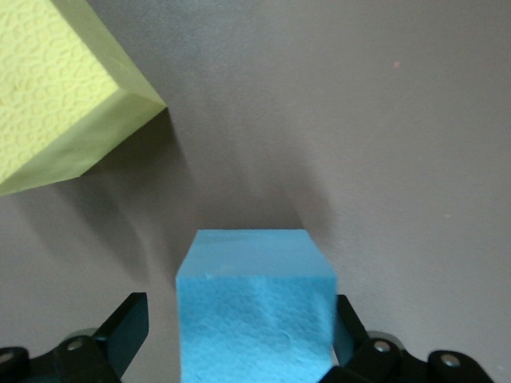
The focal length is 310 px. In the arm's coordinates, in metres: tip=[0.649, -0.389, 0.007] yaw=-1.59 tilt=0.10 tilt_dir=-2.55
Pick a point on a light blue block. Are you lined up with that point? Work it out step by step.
Light blue block: at (255, 312)
Spot straight below the gripper: (238, 311)
Error right in the picture ≈ 0.006 m
Error up in the picture ≈ 0.027 m
Picture right, in the arm's axes = (cos(yaw), sin(yaw)) = (cos(-1.59), sin(-1.59)) = (-0.019, -1.000)
Picture up, in the arm's axes = (-sin(yaw), cos(yaw)) = (1.000, -0.019)
Move = error right × picture right + error up × picture up = 0.006 × (-0.019, -1.000) + 0.027 × (1.000, -0.019) = (0.027, -0.007) m
New position = tip + move = (0.649, -0.389) + (0.027, -0.007) = (0.676, -0.396) m
Distance to move = √(0.027² + (-0.007)²) = 0.028 m
Lined up (within 0.02 m)? 0.028 ≥ 0.02, so no
